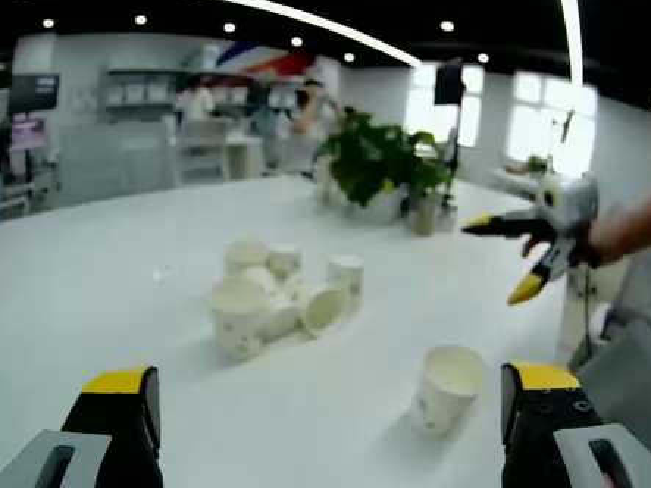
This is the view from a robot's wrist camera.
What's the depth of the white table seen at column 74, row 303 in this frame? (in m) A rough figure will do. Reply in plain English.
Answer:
Along the camera's viewing axis, the white table seen at column 74, row 303 is 0.38 m out.
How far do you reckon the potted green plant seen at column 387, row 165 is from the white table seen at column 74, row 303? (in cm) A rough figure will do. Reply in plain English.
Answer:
The 3D distance between the potted green plant seen at column 387, row 165 and the white table seen at column 74, row 303 comes to 75 cm.
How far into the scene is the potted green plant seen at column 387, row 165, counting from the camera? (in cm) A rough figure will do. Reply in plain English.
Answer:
From the viewpoint of this photo, the potted green plant seen at column 387, row 165 is 77 cm away.
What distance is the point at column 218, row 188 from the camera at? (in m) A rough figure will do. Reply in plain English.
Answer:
The point at column 218, row 188 appears at a camera distance of 1.11 m.
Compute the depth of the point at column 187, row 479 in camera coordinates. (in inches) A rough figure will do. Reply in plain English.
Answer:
In this image, the depth of the point at column 187, row 479 is roughly 8 in.
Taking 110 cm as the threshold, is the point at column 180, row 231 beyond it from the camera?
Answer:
No
